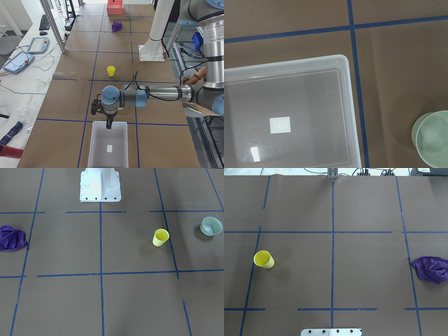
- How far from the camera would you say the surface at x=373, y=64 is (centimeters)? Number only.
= 37.1
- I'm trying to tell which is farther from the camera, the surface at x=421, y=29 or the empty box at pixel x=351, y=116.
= surface at x=421, y=29
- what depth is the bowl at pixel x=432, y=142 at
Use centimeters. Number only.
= 37.3
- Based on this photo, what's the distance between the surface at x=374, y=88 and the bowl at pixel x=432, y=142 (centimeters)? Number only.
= 18.1
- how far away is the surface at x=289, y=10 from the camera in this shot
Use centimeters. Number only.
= 36.7
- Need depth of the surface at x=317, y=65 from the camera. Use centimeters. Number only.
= 34.0
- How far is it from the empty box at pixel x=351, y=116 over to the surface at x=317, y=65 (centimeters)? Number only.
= 12.8
